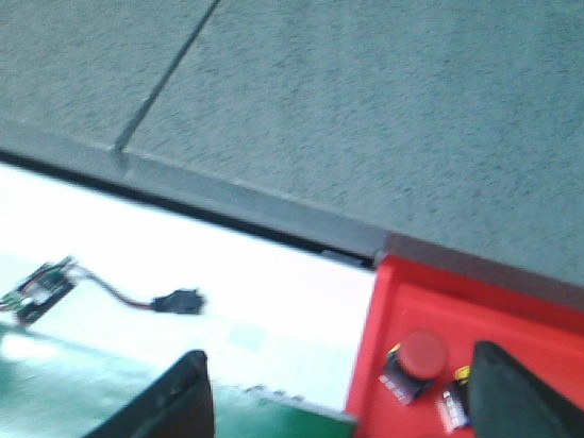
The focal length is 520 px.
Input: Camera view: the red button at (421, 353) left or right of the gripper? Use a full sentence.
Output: Relative to the end effector, the red button at (421, 353) falls on the right.
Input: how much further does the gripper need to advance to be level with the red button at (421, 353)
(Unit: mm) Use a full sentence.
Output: The along-axis distance from the fingertips to the red button at (421, 353) works out to 235 millimeters.
